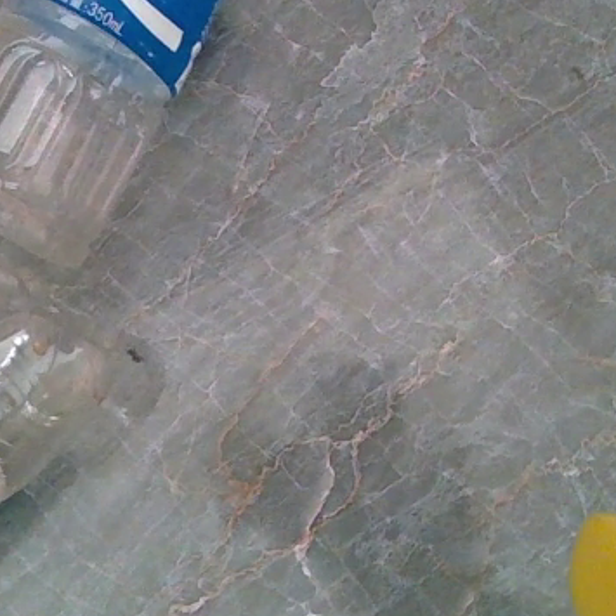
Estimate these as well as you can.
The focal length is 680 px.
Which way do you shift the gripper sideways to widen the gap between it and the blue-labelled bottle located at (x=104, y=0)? Right
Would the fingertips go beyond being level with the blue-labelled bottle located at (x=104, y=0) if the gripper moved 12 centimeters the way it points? No
